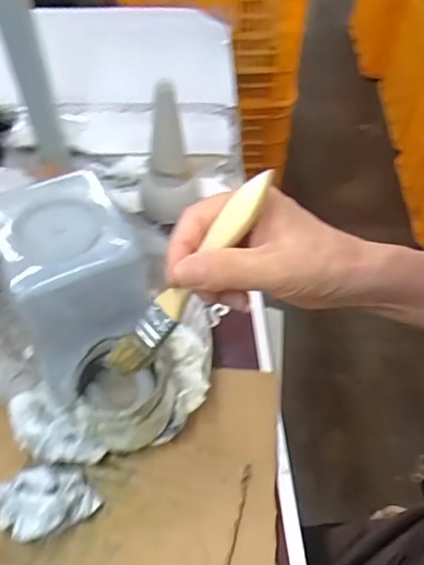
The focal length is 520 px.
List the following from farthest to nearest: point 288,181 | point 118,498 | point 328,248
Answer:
point 288,181 > point 118,498 > point 328,248

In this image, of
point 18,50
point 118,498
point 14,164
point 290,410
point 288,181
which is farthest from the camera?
point 288,181

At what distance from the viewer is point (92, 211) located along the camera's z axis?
40.1 cm

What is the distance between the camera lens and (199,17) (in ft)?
2.738

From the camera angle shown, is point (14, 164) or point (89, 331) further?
point (14, 164)

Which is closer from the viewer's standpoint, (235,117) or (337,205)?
(235,117)

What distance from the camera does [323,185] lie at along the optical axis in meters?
1.718

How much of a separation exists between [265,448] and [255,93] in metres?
1.118

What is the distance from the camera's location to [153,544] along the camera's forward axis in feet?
1.182

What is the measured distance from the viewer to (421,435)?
1269 mm

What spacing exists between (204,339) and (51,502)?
0.181 metres

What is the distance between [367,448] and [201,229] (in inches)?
45.24

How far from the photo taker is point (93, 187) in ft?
1.438

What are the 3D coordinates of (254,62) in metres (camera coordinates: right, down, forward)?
(0.102, -0.524, 1.295)

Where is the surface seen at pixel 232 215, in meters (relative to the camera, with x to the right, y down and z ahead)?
(0.011, -0.036, 0.288)

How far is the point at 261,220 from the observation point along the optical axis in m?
0.292

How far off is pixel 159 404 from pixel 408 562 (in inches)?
8.55

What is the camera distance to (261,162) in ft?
5.086

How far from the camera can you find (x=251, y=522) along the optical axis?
376 mm

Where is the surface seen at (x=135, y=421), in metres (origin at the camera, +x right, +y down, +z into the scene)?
(-0.056, 0.103, 0.372)

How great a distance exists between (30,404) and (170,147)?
0.285 metres

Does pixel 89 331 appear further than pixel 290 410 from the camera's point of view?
No

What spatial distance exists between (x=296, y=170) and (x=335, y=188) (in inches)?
6.59
